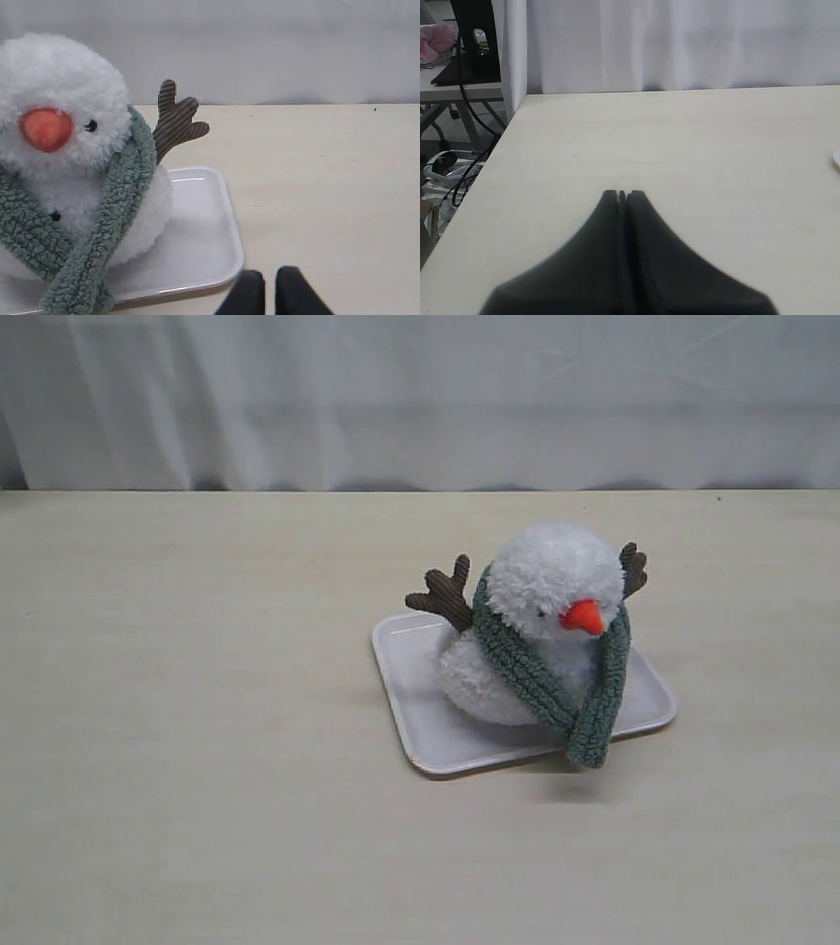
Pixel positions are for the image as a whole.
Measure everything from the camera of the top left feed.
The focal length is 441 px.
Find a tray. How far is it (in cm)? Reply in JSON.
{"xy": [200, 243], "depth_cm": 42.1}
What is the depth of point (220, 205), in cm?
47.2
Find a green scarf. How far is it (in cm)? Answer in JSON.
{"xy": [101, 243], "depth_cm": 29.8}
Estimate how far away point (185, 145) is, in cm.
59.2
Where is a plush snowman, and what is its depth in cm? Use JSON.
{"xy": [51, 108], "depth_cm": 28.5}
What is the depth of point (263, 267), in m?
0.396
